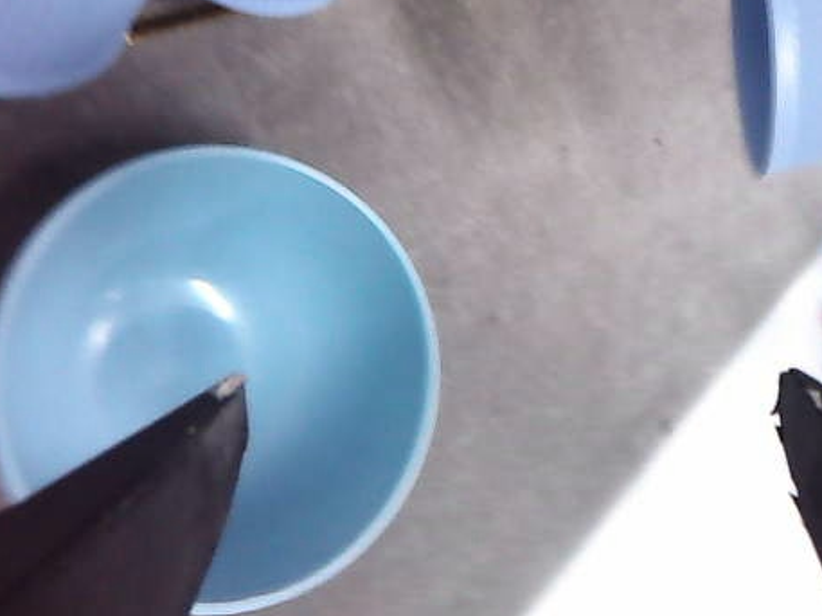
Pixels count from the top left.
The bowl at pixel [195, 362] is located 6.6 inches from the end effector's fingertips.
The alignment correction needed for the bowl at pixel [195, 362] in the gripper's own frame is 3.9 inches left and 2.6 inches down.
